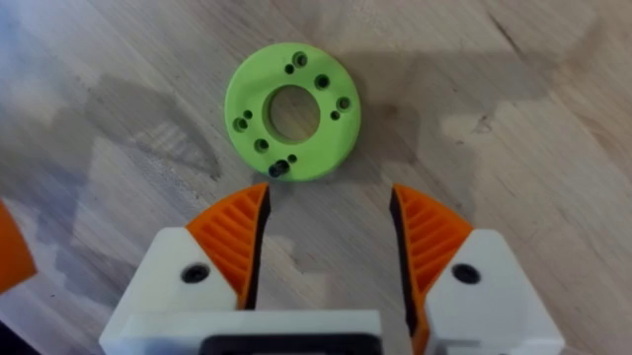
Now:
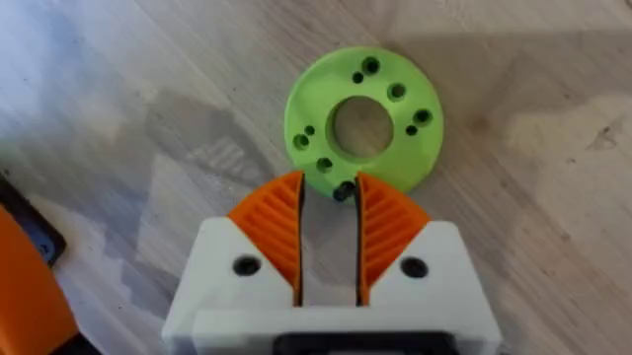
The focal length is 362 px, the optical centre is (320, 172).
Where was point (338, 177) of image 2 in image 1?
[273, 157]
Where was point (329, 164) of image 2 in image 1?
[265, 145]
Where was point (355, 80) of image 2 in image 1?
[287, 71]
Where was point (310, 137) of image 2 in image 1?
[248, 121]
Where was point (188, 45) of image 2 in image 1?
[131, 34]
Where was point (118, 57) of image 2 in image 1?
[57, 42]
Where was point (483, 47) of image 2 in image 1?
[392, 49]
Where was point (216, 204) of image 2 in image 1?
[158, 186]
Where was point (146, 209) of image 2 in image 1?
[84, 192]
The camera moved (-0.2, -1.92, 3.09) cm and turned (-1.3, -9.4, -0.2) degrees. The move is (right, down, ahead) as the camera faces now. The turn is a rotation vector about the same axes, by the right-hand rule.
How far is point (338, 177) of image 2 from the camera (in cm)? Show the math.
In image 1: (273, 157)
Lens distortion: small
Without the rotation = (273, 157) rotated by (1.3, 9.4, 0.2) degrees = (333, 149)
Parallax in y = 149 − 177 = -28 px
Pixels from centre = 149 − 172 = -23 px
Depth = (focal length × move down − pixels from centre × move ahead) / parallax = (362 × (-1.92) − (-23) × 3.09) / (-28) = (-695.04 − (-71.07)) / (-28) = -623.97 / (-28) = 22.3 cm
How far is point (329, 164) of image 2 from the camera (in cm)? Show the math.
In image 1: (265, 145)
Lens distortion: small
Without the rotation = (265, 145) rotated by (1.3, 9.4, 0.2) degrees = (325, 137)
Parallax in y = 137 − 164 = -27 px
Pixels from centre = 137 − 172 = -35 px
Depth = (focal length × move down − pixels from centre × move ahead) / parallax = (362 × (-1.92) − (-35) × 3.09) / (-27) = (-695.04 − (-108.15)) / (-27) = -586.89 / (-27) = 21.7 cm
